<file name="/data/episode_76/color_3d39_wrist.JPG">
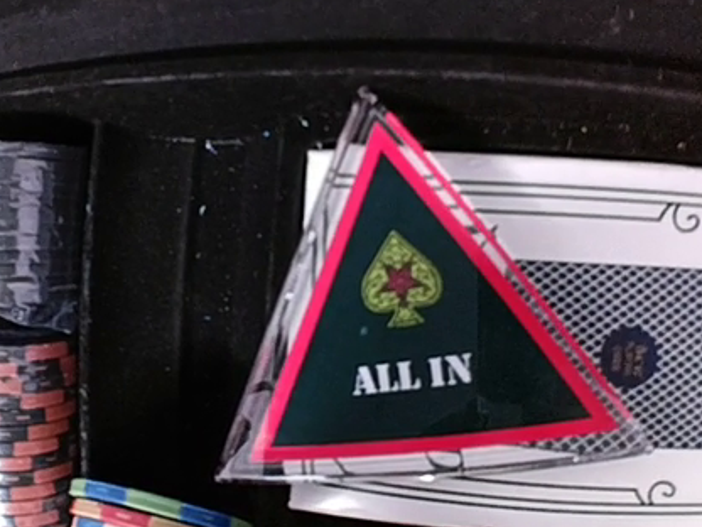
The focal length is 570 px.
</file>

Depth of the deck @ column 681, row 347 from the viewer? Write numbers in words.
eight centimetres
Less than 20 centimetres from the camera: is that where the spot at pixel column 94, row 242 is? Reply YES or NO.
YES
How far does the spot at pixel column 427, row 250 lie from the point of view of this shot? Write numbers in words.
nine centimetres
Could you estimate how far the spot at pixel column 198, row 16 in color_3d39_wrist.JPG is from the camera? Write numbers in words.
nine centimetres
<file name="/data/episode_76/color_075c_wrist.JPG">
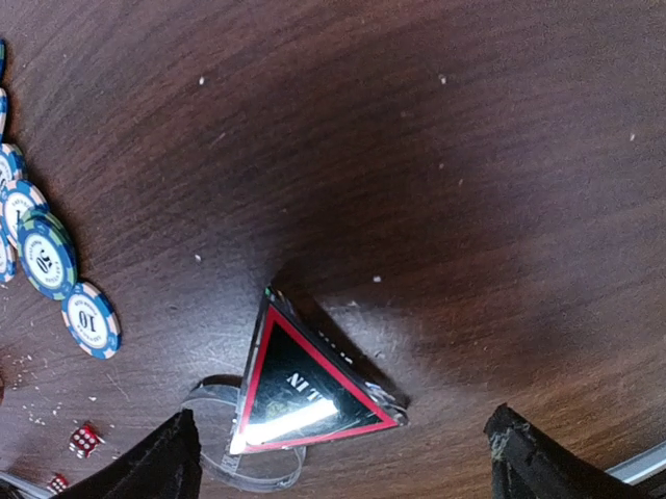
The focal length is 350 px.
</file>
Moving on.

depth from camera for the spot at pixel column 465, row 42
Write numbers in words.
nine centimetres
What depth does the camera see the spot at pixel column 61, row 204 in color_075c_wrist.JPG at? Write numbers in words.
twelve centimetres
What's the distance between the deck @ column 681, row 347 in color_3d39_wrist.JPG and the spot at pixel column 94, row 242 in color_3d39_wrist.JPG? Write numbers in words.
eleven centimetres
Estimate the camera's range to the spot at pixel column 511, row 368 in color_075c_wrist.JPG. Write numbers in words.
eleven centimetres
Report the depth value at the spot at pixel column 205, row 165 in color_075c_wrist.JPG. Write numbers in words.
eleven centimetres
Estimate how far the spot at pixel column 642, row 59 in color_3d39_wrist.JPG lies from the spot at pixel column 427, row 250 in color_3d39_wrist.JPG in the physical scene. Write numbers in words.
four centimetres
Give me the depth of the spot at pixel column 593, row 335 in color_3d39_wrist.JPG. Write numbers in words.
eight centimetres
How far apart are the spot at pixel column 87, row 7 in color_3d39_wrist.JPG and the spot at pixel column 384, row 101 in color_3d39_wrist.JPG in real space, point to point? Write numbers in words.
six centimetres
